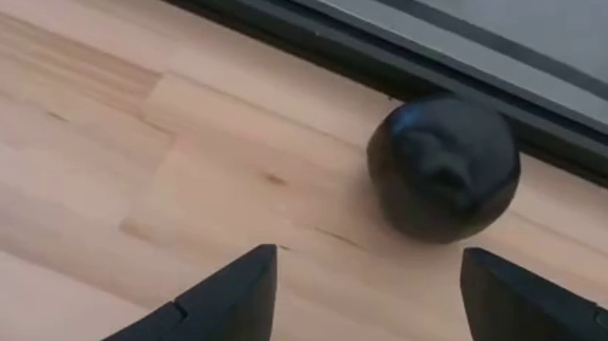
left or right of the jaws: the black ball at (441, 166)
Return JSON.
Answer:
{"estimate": "right"}
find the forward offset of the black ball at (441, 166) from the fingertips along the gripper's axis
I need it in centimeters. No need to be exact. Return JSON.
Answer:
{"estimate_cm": 6}
